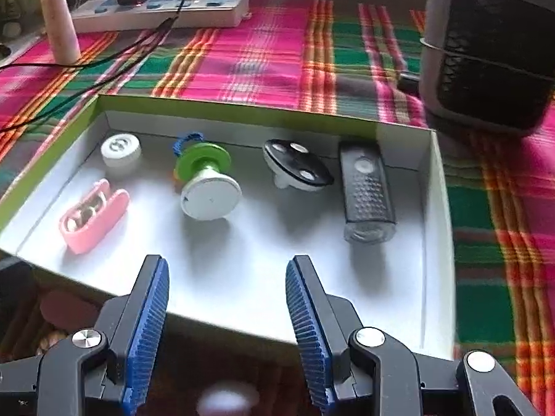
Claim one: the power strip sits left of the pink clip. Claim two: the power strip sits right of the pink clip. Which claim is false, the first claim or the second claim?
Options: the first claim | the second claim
the first claim
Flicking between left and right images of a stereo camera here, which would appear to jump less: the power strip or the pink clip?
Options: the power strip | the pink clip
the power strip
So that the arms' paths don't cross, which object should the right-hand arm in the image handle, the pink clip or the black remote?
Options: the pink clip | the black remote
the black remote
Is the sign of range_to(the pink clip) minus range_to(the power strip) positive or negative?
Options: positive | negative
negative
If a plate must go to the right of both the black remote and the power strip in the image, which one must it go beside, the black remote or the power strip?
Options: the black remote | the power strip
the black remote
